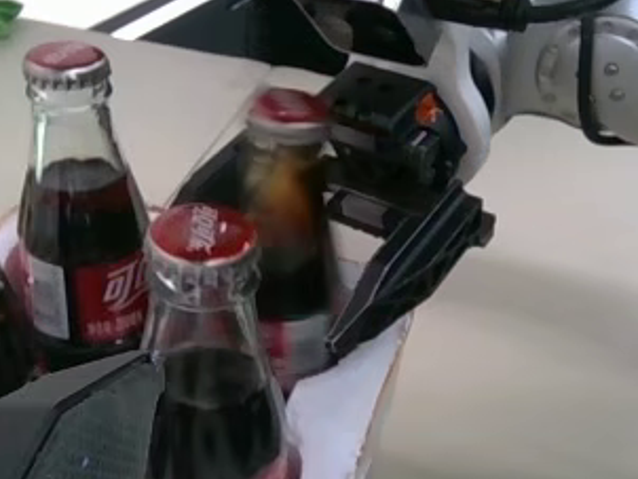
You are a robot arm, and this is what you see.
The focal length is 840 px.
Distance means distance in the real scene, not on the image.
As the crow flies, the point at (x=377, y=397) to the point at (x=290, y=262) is 5.4 cm.
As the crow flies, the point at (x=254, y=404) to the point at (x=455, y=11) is 15.2 cm.
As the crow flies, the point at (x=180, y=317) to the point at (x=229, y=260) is 1.9 cm.
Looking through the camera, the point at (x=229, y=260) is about 20.4 cm away.
